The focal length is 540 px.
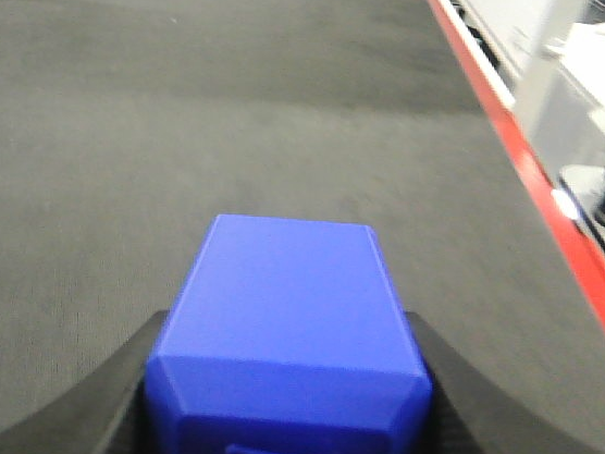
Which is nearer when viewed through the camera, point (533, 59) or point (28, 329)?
point (28, 329)

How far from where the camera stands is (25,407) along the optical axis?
1.098 ft

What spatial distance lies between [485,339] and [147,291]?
26.3cm

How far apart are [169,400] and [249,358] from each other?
0.014 metres

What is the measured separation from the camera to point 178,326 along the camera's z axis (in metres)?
0.097

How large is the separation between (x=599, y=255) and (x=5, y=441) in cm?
54.3

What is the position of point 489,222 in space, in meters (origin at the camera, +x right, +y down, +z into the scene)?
(0.182, -0.005, 0.532)

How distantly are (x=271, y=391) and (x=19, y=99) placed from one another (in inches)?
25.66

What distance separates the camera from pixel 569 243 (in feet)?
1.711

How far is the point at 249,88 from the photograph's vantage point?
0.713 meters

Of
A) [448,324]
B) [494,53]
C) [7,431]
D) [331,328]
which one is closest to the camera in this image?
[7,431]

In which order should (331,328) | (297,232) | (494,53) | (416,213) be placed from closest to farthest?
(331,328) → (297,232) → (416,213) → (494,53)

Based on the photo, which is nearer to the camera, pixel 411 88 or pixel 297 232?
pixel 297 232

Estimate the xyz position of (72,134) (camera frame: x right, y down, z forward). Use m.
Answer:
(-0.250, -0.101, 0.580)

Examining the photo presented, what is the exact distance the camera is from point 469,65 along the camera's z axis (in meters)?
0.854

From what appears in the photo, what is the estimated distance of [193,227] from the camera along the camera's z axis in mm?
482

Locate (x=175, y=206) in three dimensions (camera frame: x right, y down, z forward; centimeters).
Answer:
(-11.9, -2.0, 50.2)

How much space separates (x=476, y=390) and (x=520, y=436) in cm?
1.5

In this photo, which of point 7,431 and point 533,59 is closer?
point 7,431

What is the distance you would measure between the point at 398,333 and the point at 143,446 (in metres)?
0.049

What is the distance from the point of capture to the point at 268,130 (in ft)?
2.075

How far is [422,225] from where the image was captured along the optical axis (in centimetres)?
51.9

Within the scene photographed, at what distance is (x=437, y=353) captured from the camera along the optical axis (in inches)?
4.11
